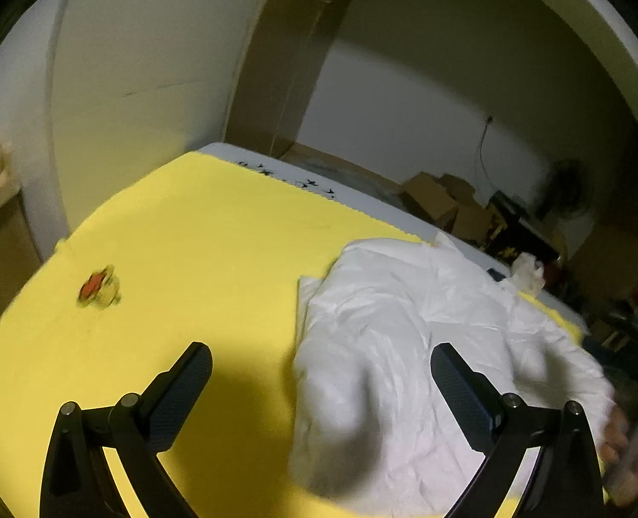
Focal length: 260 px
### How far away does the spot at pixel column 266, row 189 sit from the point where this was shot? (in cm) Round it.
Maybe 47 cm.

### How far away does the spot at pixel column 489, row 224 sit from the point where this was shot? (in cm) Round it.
Maybe 147 cm.

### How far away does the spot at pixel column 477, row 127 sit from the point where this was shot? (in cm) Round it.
Maybe 139 cm.

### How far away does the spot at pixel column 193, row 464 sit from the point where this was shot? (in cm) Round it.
Maybe 15 cm.

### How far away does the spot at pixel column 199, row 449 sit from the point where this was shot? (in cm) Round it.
Maybe 16 cm.

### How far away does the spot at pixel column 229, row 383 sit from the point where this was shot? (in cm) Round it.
Maybe 21 cm.

